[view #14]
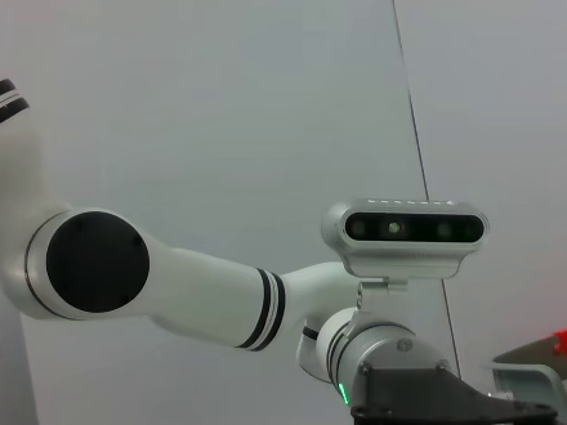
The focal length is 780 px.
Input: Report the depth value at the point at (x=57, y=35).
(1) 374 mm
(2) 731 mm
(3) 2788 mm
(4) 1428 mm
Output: (2)
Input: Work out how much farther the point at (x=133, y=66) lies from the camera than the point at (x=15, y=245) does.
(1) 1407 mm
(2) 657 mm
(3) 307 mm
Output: (3)
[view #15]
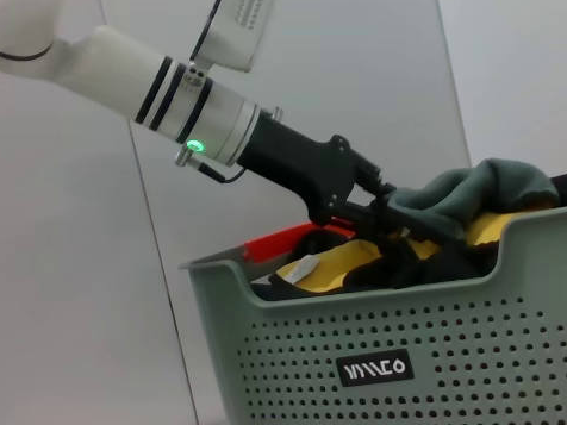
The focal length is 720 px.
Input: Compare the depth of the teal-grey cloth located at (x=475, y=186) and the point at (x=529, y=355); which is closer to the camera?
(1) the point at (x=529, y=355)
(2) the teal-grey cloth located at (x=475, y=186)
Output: (1)
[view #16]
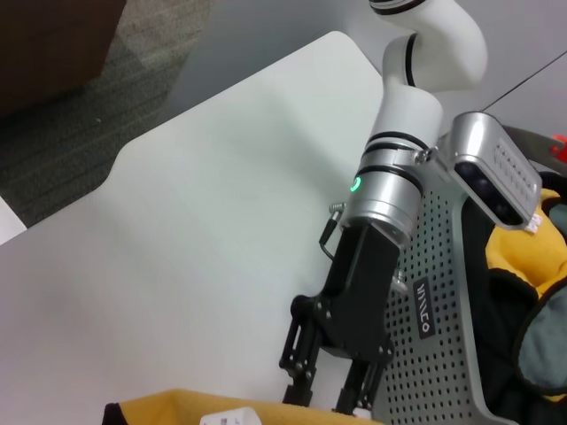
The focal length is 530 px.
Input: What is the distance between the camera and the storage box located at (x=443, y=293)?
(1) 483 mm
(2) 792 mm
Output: (1)
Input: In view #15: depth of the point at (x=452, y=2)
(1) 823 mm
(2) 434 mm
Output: (1)
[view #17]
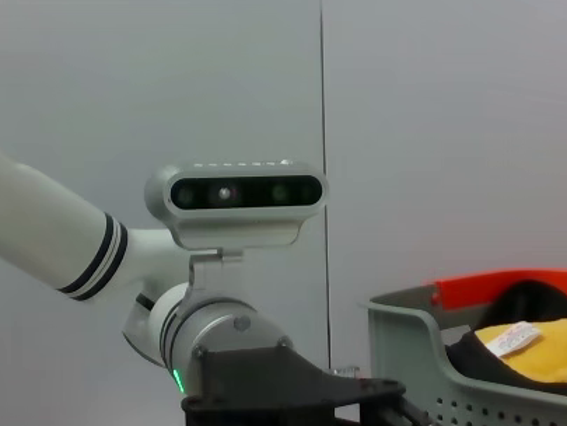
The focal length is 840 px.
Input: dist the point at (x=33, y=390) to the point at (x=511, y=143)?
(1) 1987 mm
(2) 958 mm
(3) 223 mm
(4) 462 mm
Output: (4)
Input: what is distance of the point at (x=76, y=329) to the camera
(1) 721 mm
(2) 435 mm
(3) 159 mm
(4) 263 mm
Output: (1)
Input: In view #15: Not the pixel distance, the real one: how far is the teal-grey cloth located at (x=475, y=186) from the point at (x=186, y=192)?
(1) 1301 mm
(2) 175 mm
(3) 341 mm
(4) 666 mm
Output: (3)
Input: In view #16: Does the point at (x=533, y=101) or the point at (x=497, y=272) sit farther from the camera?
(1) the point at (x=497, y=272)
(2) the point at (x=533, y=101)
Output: (2)
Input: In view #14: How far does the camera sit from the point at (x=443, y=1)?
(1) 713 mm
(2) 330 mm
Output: (1)
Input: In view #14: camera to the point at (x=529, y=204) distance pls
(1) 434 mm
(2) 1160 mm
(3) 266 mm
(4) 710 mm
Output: (4)
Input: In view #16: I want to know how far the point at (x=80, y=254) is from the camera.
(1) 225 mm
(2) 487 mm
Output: (2)
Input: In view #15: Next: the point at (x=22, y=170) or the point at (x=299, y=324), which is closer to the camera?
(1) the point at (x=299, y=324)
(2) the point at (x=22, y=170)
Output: (1)
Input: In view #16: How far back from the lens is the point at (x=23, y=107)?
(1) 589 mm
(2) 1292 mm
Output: (2)
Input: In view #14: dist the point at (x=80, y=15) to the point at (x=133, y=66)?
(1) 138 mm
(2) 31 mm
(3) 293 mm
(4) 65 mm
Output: (4)
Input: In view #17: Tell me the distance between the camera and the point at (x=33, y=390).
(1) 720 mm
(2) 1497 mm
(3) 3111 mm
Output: (1)
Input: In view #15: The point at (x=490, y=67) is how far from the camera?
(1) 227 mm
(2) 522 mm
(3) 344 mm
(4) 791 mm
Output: (4)
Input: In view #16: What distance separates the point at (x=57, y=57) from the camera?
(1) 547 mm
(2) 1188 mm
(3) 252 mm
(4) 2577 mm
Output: (2)
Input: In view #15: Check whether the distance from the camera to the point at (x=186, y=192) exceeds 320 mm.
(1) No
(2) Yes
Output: (2)
